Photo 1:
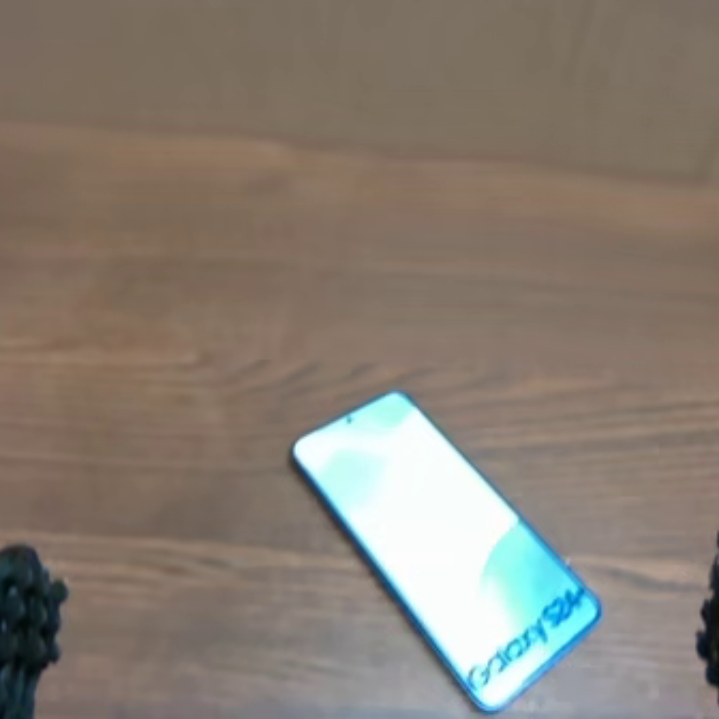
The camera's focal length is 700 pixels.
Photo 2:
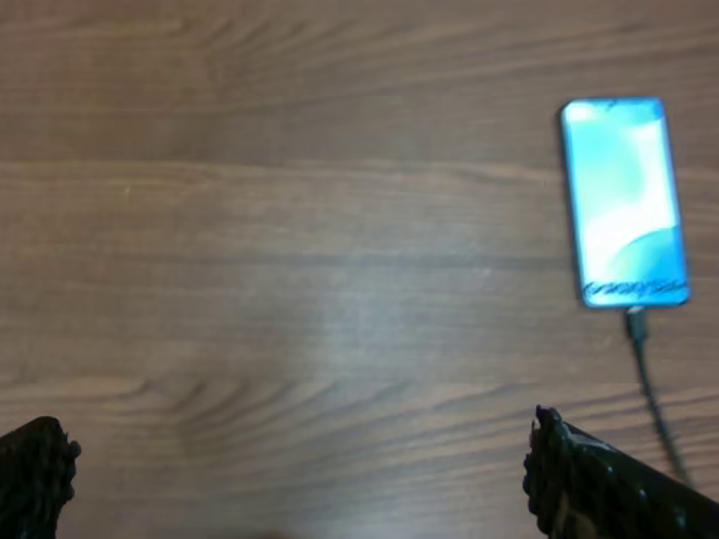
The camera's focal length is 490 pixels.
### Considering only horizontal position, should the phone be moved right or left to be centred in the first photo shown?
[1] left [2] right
[1] left

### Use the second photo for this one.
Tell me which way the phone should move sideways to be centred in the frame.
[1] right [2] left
[2] left

